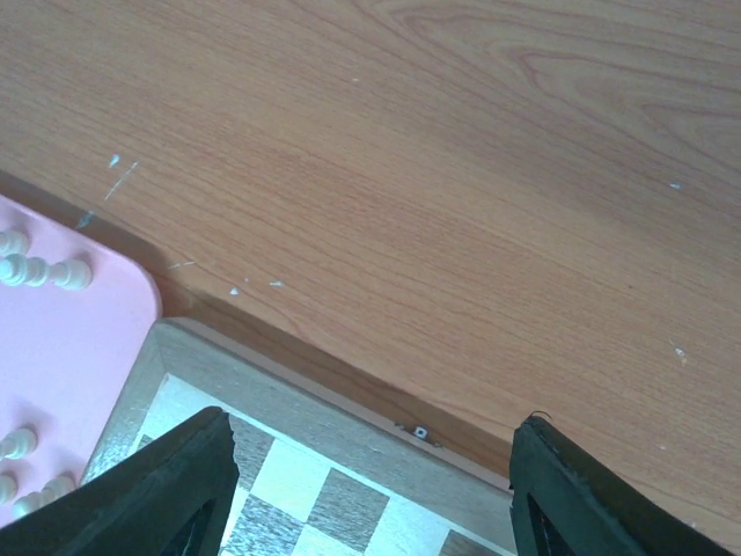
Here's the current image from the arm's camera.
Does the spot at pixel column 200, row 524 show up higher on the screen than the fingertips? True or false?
False.
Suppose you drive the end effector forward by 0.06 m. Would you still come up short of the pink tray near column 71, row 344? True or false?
True.
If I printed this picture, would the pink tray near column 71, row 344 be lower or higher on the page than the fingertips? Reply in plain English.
The pink tray near column 71, row 344 is higher in the picture.
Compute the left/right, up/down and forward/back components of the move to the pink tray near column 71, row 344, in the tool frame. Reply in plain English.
Measured from the fingertips in the gripper's frame, the pink tray near column 71, row 344 lies 0.175 m left, 0.074 m down and 0.140 m forward.
